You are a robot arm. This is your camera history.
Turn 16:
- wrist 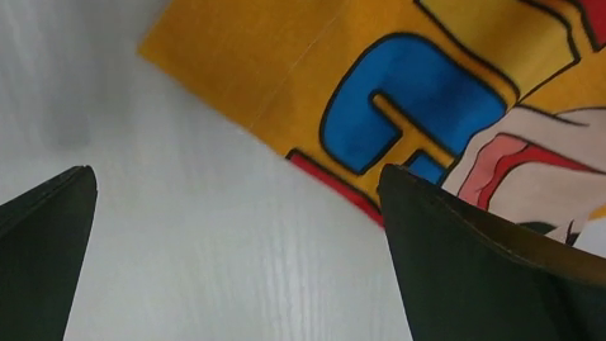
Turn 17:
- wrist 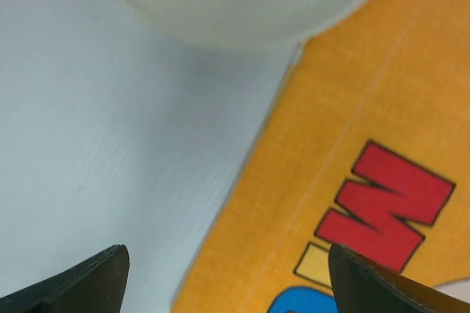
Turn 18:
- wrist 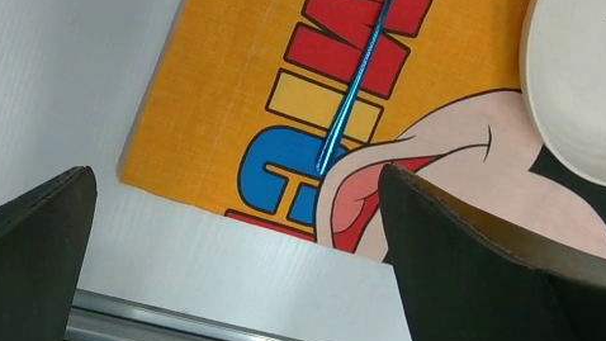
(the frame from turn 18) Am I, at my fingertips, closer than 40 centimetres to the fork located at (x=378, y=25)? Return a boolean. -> true
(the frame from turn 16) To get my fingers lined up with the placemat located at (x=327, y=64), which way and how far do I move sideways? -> Approximately 3.1 centimetres to the right.
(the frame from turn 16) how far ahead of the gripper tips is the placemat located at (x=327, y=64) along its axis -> 4.0 centimetres along the approach axis.
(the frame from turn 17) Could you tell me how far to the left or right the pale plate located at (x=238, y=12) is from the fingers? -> Around 0.6 centimetres to the right.
